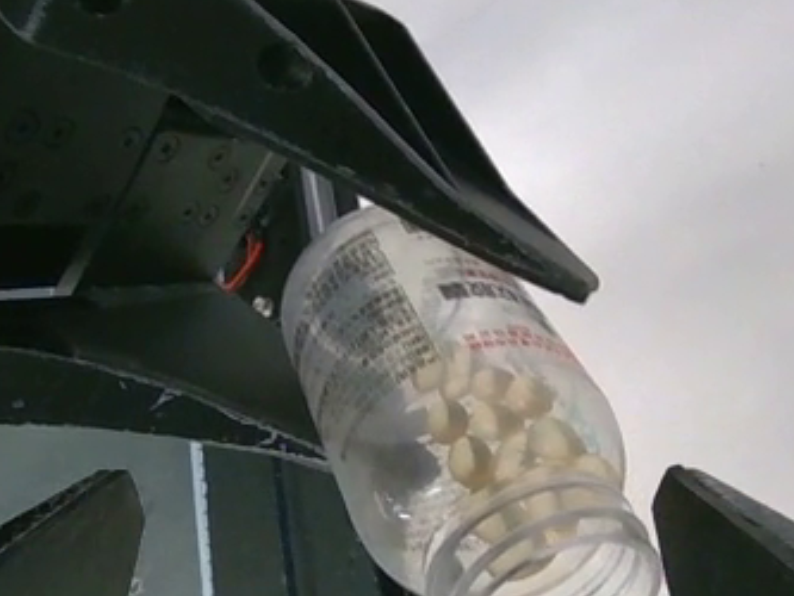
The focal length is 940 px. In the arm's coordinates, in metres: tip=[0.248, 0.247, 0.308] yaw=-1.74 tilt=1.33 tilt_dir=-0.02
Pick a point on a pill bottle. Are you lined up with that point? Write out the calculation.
Pill bottle: at (470, 435)
Where the gripper would land if lowered vertically: (408, 493)
Gap right in the image ≈ 0.011 m
Gap up in the image ≈ 0.007 m
Image right, in the arm's axes = (cos(yaw), sin(yaw)) = (cos(-1.74), sin(-1.74)) = (-0.168, -0.986)
Image up, in the arm's axes = (-sin(yaw), cos(yaw)) = (0.986, -0.168)
Move = gap right × image right + gap up × image up = 0.011 × (-0.168, -0.986) + 0.007 × (0.986, -0.168) = (0.005, -0.012) m
Target = tip + move = (0.248, 0.247) + (0.005, -0.012) = (0.253, 0.235) m
Distance to move = √(0.005² + (-0.012)²) = 0.013 m
Lined up (within 0.02 m)? 0.013 < 0.02, so yes
